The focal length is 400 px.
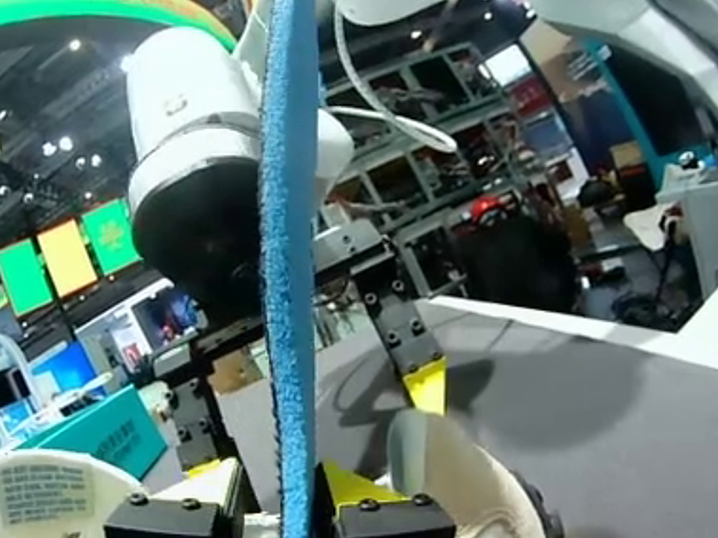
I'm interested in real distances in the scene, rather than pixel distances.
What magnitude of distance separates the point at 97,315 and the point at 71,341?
698 mm

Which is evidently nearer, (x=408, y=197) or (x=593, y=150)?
(x=408, y=197)

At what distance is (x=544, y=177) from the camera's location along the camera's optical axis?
2.651 m

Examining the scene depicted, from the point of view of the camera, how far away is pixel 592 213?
4322 mm

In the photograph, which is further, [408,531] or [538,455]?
[538,455]

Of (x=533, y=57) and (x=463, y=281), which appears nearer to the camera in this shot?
(x=463, y=281)

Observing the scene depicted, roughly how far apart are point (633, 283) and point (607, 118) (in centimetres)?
321.3

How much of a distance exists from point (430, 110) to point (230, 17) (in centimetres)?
454.7

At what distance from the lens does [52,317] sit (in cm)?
564.3

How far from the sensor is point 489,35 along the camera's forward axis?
583.0 cm

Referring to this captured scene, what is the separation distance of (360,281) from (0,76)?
6022 millimetres

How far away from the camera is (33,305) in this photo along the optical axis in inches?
211.34

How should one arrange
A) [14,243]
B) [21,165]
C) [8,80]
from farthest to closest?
[14,243], [21,165], [8,80]

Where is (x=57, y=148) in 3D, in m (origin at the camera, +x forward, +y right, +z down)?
(5.142, -4.900, -2.226)

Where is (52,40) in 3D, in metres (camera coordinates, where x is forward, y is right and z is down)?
(3.242, -3.524, -3.007)

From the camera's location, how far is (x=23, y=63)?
10.889 feet

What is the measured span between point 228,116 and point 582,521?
0.972 ft

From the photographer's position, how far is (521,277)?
197.3 cm

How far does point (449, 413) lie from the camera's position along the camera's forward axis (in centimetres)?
35.4

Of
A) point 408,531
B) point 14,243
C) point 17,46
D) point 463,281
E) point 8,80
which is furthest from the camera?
point 14,243

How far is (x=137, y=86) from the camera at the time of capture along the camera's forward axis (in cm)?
24.6

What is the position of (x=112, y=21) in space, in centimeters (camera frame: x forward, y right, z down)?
(369.2, -291.0, -331.7)

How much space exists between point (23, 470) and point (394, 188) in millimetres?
2439
